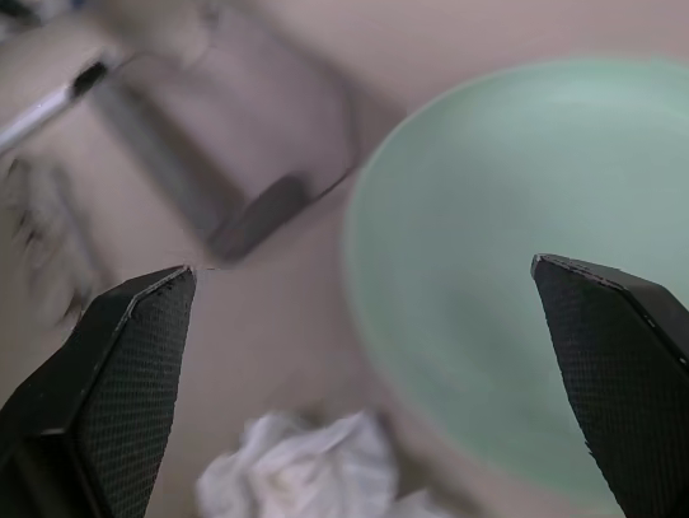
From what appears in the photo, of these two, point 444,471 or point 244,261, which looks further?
point 244,261

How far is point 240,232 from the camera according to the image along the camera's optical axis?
245 mm

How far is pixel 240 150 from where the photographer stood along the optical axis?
26.7 cm

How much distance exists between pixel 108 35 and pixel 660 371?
0.421m

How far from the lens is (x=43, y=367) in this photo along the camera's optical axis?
2.45 inches

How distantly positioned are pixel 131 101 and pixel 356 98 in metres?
0.149

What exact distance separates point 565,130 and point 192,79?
0.216 metres

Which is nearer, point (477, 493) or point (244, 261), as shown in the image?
point (477, 493)

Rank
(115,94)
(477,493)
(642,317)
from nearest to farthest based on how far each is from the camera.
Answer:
(642,317), (477,493), (115,94)

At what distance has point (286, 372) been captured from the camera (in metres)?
0.203

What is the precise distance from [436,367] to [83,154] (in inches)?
9.82

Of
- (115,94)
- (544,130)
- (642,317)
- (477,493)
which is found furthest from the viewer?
(115,94)

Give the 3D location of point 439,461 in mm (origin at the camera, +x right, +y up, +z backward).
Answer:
(32, -69, -173)

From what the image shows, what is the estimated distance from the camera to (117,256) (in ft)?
0.832

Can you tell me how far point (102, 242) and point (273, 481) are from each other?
0.523ft

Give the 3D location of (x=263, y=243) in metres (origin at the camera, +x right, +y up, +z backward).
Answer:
(-0.039, 0.007, -0.239)

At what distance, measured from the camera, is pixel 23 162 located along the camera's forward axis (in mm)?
313

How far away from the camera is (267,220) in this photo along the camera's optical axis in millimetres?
242

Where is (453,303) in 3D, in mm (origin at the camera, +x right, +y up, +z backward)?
(43, -18, -201)

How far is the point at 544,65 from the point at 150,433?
9.45 inches

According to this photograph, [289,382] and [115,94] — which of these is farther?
[115,94]

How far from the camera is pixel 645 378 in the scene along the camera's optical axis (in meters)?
0.070

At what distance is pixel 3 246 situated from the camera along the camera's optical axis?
279 millimetres
